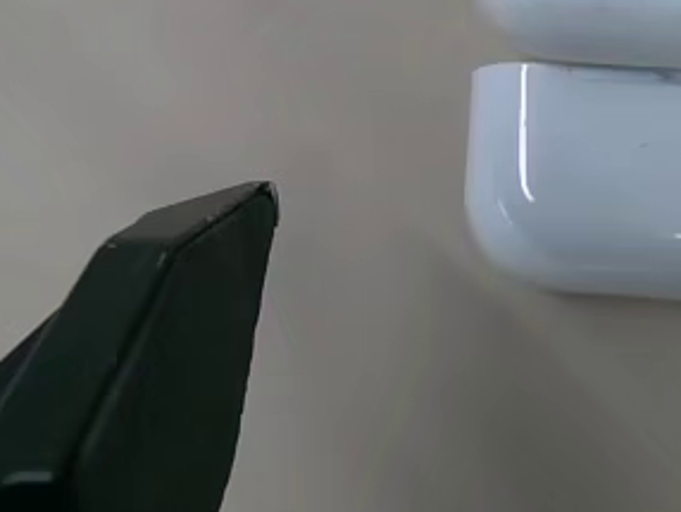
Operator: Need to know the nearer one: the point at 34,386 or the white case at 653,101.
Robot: the point at 34,386
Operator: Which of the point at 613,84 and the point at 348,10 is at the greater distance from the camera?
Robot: the point at 348,10
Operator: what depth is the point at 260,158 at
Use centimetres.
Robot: roughly 13.8 cm
